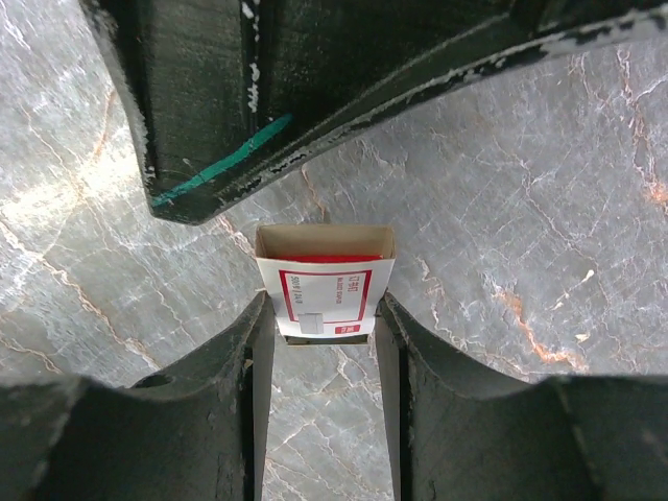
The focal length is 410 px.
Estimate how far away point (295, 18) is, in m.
0.060
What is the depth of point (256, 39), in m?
0.063
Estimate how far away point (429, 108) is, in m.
0.173
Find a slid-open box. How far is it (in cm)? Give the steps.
Pixel: (326, 271)
Opposite edges: (264, 284), (386, 284)
Size in the image = 386 - 264 = 122 px
Actual size ~ 3.7 cm
Distance from the camera = focal length * actual size / size in the image = 410 * 3.7 / 122 = 12.4 cm
